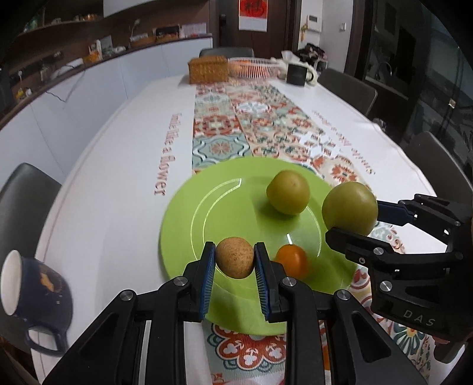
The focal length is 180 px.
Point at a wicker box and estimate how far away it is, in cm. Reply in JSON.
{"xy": [208, 70], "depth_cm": 55.7}
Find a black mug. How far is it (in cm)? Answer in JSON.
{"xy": [297, 74], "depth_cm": 58.2}
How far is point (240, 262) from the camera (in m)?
0.098
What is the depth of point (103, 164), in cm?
28.5
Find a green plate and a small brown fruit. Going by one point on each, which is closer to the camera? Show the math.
Green plate: pixel (207, 219), depth ~ 20.2 cm
Small brown fruit: pixel (235, 257), depth ~ 9.9 cm
Comparison: 9.9 < 20.2
Answer: small brown fruit
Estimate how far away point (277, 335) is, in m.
0.129
